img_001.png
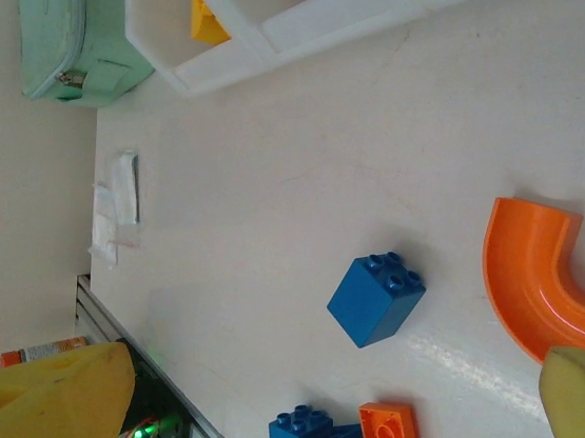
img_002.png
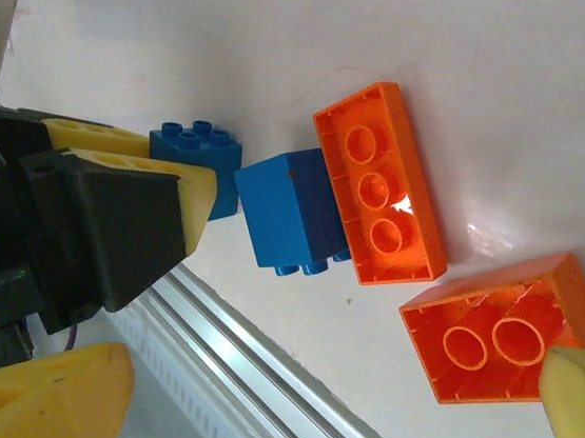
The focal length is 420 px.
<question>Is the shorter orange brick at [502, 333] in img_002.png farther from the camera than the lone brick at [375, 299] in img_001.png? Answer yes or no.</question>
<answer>No.</answer>
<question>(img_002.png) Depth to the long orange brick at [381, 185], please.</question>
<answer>~140 mm.</answer>
